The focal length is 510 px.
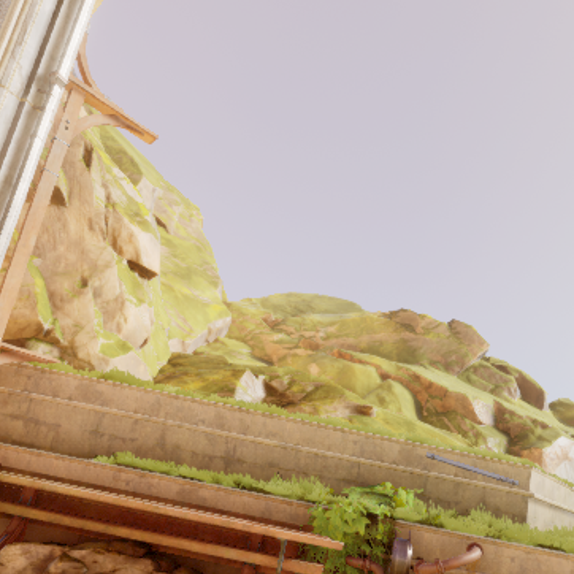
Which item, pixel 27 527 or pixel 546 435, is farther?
pixel 546 435

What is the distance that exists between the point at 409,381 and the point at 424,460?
8.82m

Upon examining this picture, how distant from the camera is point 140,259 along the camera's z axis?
1526cm

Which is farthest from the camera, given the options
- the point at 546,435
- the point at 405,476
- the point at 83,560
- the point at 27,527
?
the point at 546,435

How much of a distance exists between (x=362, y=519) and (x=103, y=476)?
4.53 metres

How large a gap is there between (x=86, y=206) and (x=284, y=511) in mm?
10302

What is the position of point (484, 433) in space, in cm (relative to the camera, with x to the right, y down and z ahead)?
(678, 505, 1643)

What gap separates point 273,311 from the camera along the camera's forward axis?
27565mm

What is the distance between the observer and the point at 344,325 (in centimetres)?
2286

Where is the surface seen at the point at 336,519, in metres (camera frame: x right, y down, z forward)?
(0.81, 3.75, 7.61)

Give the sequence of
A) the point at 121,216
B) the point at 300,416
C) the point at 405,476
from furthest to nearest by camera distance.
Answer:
the point at 121,216, the point at 300,416, the point at 405,476

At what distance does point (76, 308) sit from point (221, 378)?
4072 mm

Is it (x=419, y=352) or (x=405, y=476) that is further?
(x=419, y=352)

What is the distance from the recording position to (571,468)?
52.3 ft

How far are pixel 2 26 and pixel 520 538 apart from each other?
1195 centimetres

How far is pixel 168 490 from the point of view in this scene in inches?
328

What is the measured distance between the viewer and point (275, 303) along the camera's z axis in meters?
28.6

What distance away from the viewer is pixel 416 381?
60.3 feet

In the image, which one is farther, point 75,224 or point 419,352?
point 419,352

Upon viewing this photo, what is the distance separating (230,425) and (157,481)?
1.86m

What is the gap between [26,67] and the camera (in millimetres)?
9318

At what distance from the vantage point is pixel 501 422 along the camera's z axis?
1762 centimetres

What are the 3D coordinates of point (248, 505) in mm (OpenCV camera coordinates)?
(-651, 3690, 8082)
